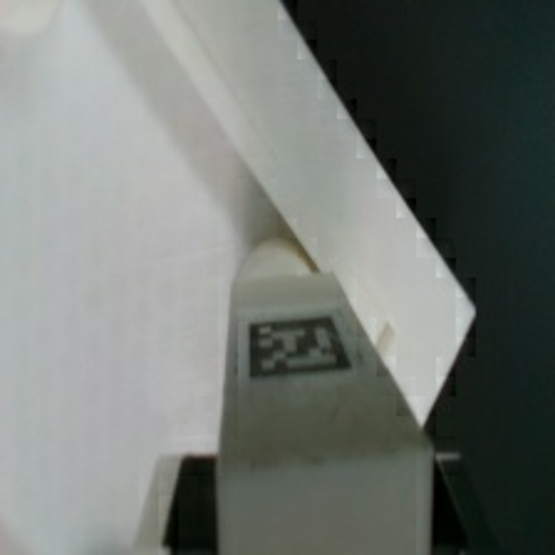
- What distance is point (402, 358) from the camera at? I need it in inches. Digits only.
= 5.1
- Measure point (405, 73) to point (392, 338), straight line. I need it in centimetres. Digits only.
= 5.9
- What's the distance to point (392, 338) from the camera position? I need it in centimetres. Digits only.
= 13.0
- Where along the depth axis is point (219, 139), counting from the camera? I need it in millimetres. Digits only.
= 146
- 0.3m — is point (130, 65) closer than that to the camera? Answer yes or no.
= yes
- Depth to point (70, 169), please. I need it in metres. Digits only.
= 0.144
